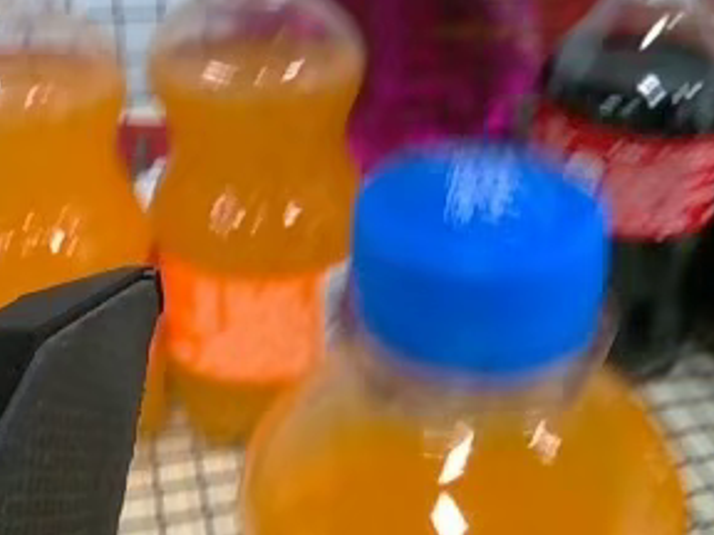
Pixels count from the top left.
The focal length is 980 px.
(1) Tell me how far into the scene the surface at (254,528) sits, measured from the camera. Answer in inches.
Solution: 5.0
(2) Tell me how far into the scene the surface at (489,63) sits, measured from the camera. Answer in inches.
Solution: 15.2
(3) Tell me how far into the scene the surface at (435,102) sits, measured from the camera. Answer in inches.
Solution: 15.6
(4) Tell me how far into the scene the surface at (690,459) sits, measured from the camera. Answer in inches.
Solution: 12.3
